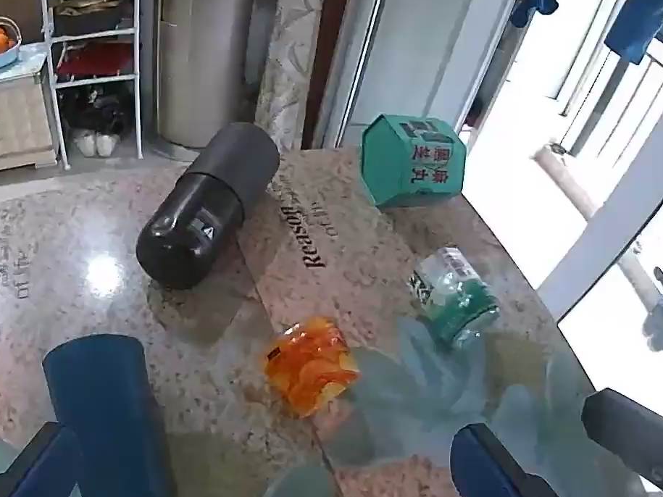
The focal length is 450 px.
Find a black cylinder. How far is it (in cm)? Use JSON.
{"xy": [214, 195], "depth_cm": 37.3}
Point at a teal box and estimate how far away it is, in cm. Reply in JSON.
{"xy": [411, 156], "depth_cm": 43.3}
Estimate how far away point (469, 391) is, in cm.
37.3
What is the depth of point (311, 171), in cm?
52.2
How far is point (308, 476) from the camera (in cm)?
31.3
